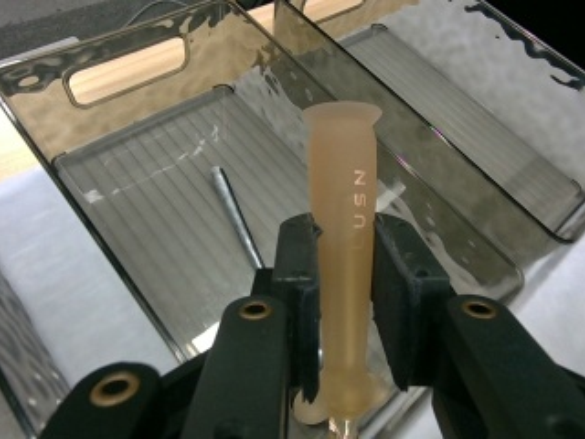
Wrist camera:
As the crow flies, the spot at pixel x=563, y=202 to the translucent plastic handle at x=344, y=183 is 321mm.
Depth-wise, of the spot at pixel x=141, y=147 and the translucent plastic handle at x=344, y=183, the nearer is the translucent plastic handle at x=344, y=183.
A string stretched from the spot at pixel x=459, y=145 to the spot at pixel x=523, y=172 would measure 59mm.
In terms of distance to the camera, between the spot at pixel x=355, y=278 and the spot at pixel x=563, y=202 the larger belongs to the spot at pixel x=563, y=202.
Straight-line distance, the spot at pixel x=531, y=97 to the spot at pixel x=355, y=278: 325mm.
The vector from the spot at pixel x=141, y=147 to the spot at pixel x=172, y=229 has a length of 73mm.
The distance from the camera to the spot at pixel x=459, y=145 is 338mm.
